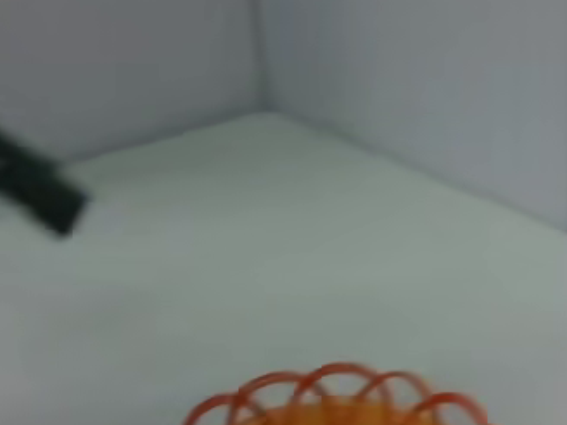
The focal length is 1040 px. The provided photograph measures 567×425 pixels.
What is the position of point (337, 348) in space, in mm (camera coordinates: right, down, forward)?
(29, 72, 548)

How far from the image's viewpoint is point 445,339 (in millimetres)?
543

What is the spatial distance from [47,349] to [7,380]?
0.108ft

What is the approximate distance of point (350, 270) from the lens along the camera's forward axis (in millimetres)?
631

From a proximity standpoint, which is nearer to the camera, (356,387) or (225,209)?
(356,387)

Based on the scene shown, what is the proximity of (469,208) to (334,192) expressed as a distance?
4.07 inches

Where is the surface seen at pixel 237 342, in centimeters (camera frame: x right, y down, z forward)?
(-2.5, 7.1, 56.8)

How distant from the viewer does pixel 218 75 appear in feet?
3.048

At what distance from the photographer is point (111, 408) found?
52.3cm

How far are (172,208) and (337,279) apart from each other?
0.190 m

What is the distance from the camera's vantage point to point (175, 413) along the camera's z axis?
20.09 inches

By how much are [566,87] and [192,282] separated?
0.249 meters

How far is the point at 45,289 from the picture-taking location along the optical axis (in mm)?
666

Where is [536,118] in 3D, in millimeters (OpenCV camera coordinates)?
(152, -56, 633)

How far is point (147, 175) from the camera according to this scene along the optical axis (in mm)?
841

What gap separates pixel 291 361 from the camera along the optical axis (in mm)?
541

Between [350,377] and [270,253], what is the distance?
0.554 feet

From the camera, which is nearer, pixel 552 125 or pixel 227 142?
pixel 552 125

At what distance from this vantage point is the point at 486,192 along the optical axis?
70.1cm

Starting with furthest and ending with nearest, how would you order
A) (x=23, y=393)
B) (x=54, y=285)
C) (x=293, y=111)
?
(x=293, y=111) > (x=54, y=285) > (x=23, y=393)

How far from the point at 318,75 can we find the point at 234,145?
0.093 metres

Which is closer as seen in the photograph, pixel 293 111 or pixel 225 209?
pixel 225 209

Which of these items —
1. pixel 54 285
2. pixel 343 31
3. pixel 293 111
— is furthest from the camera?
pixel 293 111
